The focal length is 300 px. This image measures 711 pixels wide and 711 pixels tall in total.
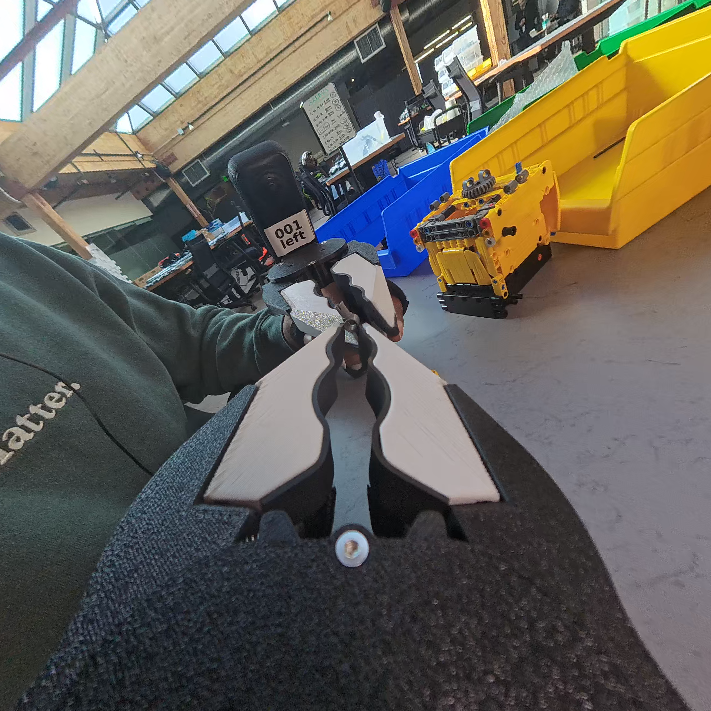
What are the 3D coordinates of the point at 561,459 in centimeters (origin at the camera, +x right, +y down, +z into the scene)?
(11.5, 5.8, 16.7)

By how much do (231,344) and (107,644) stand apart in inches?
14.07

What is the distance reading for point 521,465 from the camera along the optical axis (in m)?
0.071

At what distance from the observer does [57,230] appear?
4421 mm

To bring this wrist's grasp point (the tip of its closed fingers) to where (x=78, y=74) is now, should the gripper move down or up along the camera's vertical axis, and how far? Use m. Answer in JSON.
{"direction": "up", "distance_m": 3.556}

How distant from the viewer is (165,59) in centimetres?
389.2

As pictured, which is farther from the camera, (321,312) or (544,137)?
(544,137)

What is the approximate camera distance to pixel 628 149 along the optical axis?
214mm

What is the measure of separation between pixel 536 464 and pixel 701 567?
11.5 cm

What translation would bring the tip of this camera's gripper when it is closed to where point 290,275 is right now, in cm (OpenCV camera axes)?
(-5.1, -4.9, 8.3)

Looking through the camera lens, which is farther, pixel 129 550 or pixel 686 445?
pixel 686 445

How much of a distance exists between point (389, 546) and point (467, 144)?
607 mm

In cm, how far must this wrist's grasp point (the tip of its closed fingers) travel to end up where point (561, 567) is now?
11.8

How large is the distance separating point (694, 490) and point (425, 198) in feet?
1.397

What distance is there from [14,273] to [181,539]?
0.351 meters

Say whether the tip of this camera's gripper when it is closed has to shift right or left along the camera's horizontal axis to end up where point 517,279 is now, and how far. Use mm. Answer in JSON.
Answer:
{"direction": "right", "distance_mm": 155}

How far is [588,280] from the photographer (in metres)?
0.262

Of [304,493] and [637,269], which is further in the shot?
[637,269]

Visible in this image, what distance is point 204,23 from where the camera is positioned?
380.0 centimetres

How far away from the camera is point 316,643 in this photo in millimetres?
41

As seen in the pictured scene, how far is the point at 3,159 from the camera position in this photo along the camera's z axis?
13.232ft

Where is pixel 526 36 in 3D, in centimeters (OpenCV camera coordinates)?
(254.9, -474.3, 444.0)

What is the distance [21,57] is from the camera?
3.493m

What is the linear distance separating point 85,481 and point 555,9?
6.939 m

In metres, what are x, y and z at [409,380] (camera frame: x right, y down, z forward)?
(0.018, 0.008, 0.097)

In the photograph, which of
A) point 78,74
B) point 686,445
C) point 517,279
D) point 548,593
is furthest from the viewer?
point 78,74

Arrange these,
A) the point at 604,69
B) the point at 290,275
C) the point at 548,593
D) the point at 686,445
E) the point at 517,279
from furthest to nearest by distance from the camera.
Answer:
the point at 604,69
the point at 517,279
the point at 290,275
the point at 686,445
the point at 548,593
